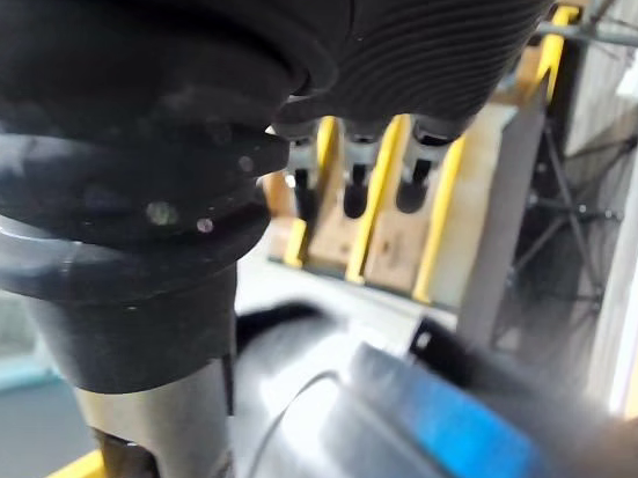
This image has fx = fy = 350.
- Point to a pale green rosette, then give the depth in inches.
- not in the image
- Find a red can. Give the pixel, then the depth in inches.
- not in view
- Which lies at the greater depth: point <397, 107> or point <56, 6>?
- point <397, 107>
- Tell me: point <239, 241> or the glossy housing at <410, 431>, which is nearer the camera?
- point <239, 241>
